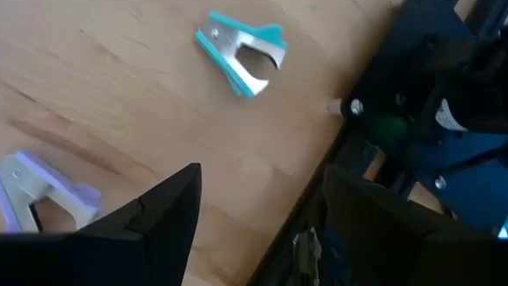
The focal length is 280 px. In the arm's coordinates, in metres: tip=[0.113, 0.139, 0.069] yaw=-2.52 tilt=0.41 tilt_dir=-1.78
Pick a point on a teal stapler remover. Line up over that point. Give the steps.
Teal stapler remover: at (226, 42)
Spot straight below the gripper: (215, 146)
Offset right in the picture ≈ 0.004 m
Offset up in the picture ≈ 0.066 m
Picture right, in the arm's axes = (cos(yaw), sin(yaw)) = (cos(-2.52), sin(-2.52)) = (-0.813, -0.582)
Picture up, in the arm's axes = (-sin(yaw), cos(yaw)) = (0.582, -0.813)
Move = offset right * picture right + offset up * picture up = 0.004 * (-0.813, -0.582) + 0.066 * (0.582, -0.813) = (0.035, -0.056) m
New position = tip + move = (0.113, 0.139) + (0.035, -0.056) = (0.148, 0.083) m
Distance to move = sqrt(0.035^2 + (-0.056)^2) = 0.066 m
Lined up already (within 0.02 m)? 0.066 >= 0.02, so no
